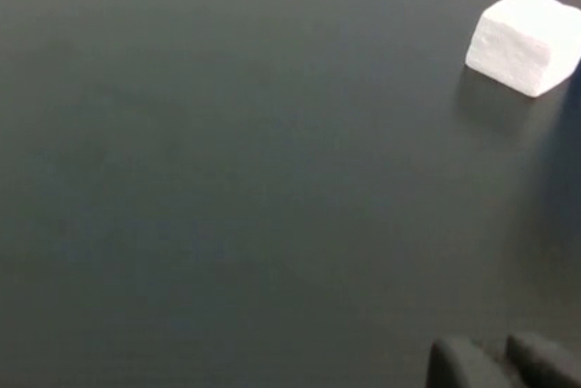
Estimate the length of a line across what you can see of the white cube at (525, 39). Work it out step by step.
Physical size: about 4.6 cm
Opposite edges: (480, 19), (578, 63)
Size in pixels = sqrt((578 - 480)^2 + (63 - 19)^2) = 107 px
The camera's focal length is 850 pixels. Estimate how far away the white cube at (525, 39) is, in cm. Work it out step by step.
Depth = focal length * physical size / size in pixels = 850 * 4.6 / 107 = 36.5 cm
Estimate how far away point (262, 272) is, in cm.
26.7
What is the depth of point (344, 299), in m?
0.260
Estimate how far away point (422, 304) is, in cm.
26.1
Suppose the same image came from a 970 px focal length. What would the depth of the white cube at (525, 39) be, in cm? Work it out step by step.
Depth = focal length * physical size / size in pixels = 970 * 4.6 / 107 = 41.7 cm
